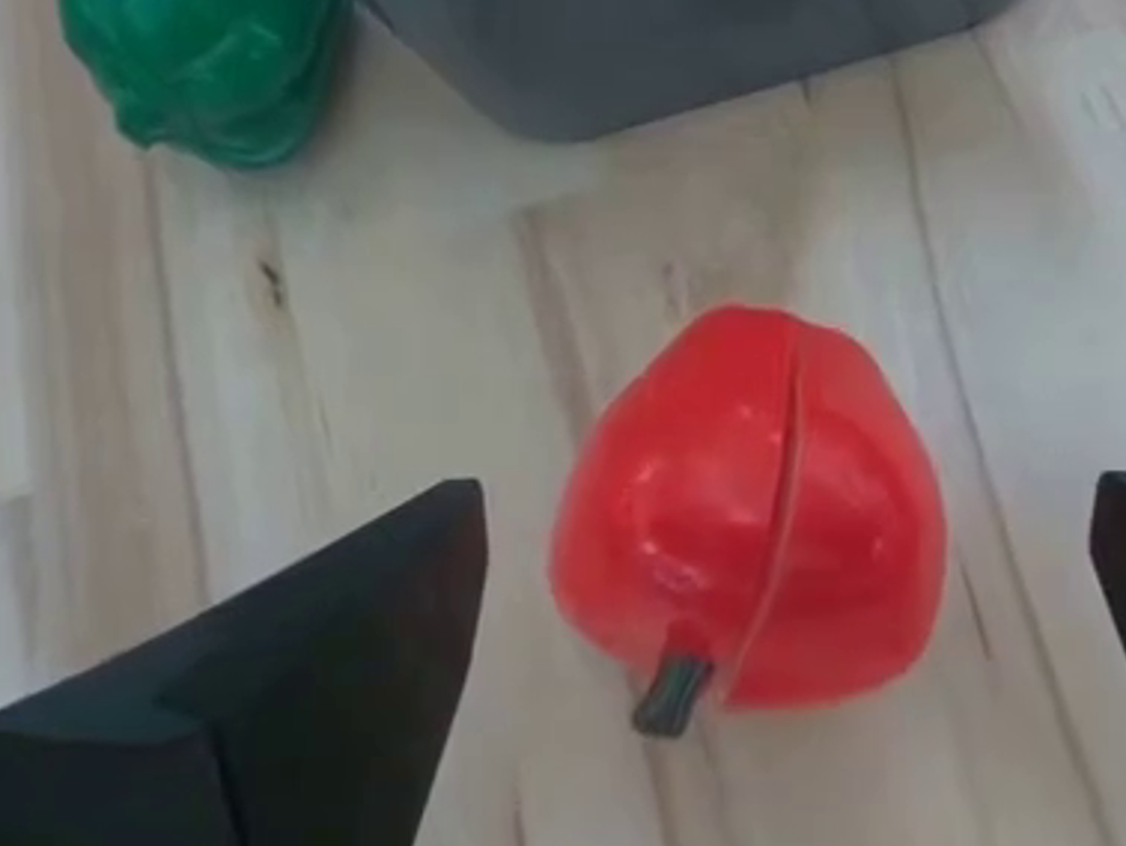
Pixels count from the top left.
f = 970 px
Judging by the image, how wide do you think the red pepper is?
a: 2.2 inches
b: 4.7 inches
c: 3.2 inches
a: 2.2 inches

Report the depth value at the red pepper.
a: 3.2 inches
b: 5.0 inches
b: 5.0 inches

